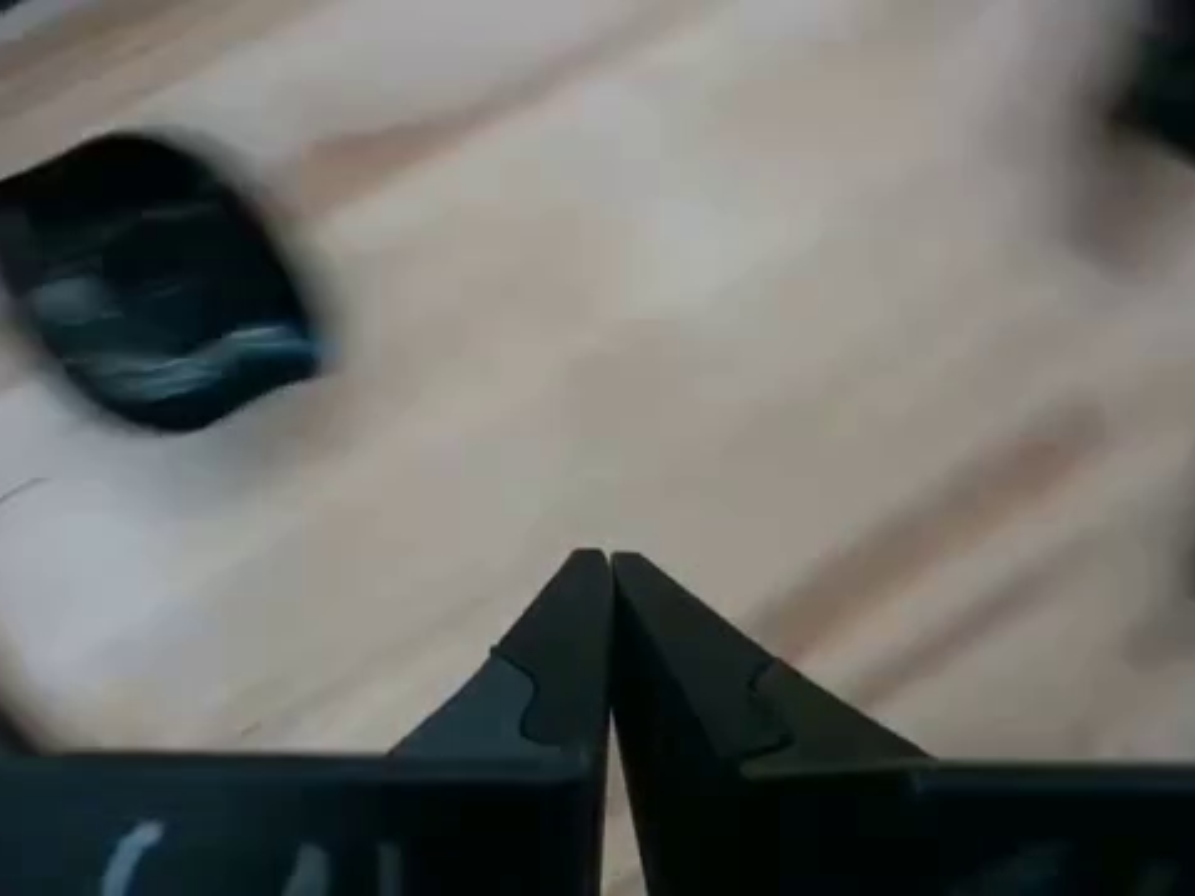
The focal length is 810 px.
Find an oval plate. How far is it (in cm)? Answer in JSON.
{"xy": [143, 314], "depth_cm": 24.1}
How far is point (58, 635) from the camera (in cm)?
28.0
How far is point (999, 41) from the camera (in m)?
0.31
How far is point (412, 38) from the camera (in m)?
0.26
